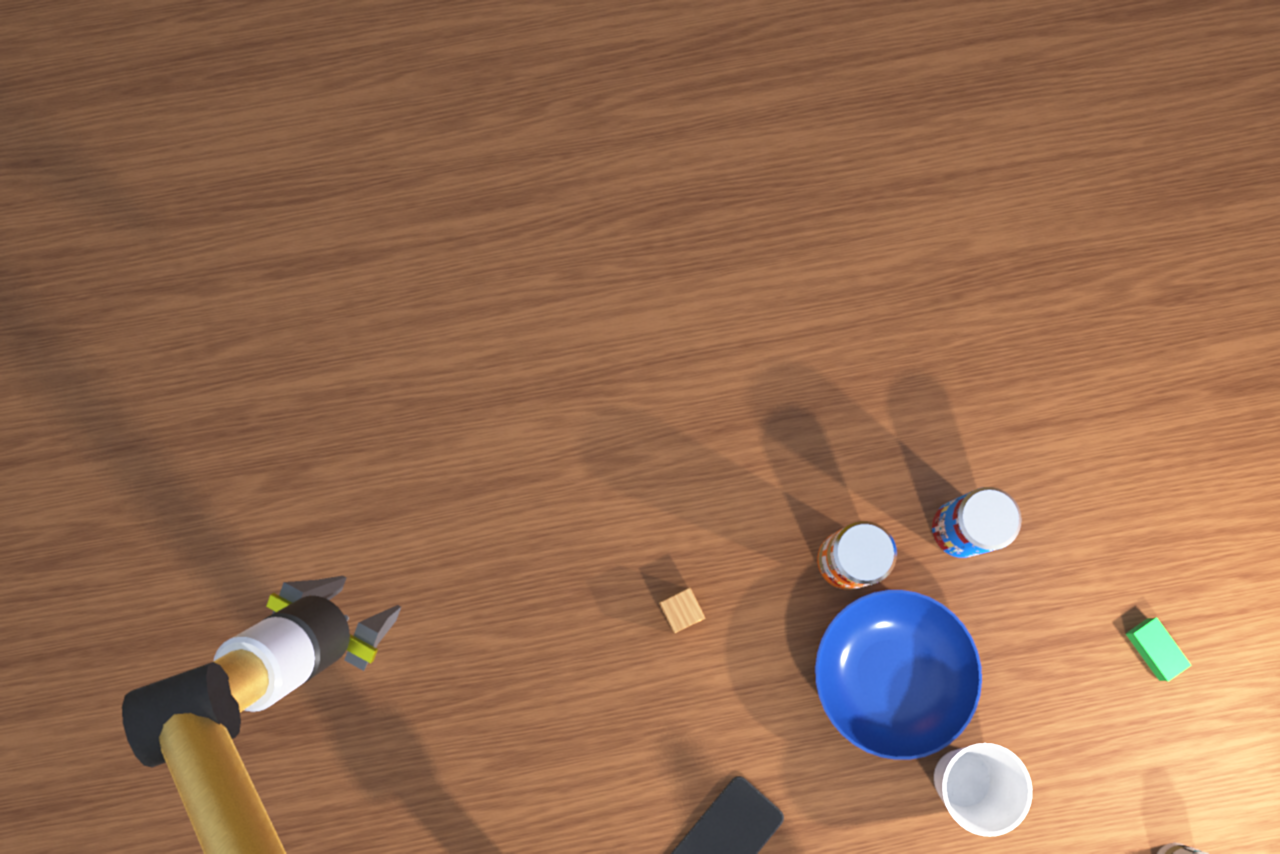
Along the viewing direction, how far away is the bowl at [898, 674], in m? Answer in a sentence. The bowl at [898, 674] sits about 1.32 m away.
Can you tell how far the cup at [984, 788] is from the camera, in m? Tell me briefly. Close to 1.30 m.
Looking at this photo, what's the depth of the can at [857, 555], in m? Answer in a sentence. I'd say 1.23 m.
